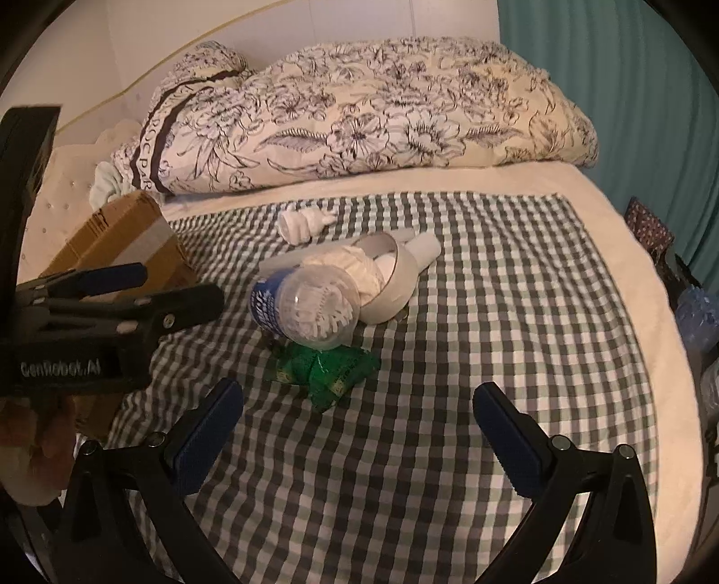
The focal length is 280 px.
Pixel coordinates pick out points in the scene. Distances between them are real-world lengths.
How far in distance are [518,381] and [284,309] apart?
191 millimetres

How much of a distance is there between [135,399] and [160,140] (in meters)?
0.557

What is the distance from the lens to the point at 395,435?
18.5 centimetres

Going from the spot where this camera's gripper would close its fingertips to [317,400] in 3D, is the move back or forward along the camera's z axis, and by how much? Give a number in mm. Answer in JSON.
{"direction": "forward", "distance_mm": 68}

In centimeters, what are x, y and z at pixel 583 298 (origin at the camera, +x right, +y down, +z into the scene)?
(22.7, -0.3, 21.3)

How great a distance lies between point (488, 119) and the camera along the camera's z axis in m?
0.378

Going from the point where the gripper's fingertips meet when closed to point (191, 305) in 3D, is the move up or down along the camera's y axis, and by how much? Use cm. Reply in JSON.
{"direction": "up", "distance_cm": 3.5}

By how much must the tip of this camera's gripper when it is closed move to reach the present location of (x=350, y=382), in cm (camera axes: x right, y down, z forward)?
(-0.8, 2.7, 8.2)

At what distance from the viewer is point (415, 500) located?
0.149 m

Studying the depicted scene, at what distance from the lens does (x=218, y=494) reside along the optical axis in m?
0.162

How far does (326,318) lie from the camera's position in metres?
0.198

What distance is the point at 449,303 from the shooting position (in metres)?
0.253

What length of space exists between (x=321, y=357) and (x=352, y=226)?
211 millimetres

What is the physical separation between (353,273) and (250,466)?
182 mm

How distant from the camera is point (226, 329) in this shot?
0.278 metres

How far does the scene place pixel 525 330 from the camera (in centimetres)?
21.3

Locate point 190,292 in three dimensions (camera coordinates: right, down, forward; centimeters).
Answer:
(-7.5, -0.4, 10.7)

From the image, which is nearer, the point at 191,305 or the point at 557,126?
the point at 191,305

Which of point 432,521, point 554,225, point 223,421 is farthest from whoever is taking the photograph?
point 554,225

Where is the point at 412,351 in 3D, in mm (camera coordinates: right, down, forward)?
(45, 42, 230)

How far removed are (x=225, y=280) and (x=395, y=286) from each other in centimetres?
23.2

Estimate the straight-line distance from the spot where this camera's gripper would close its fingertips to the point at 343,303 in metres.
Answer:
0.087

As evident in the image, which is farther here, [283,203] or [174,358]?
[283,203]

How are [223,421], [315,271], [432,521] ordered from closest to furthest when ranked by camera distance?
[223,421], [432,521], [315,271]

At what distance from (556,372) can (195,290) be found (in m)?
0.256

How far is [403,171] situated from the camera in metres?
0.446

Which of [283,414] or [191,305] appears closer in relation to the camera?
[191,305]
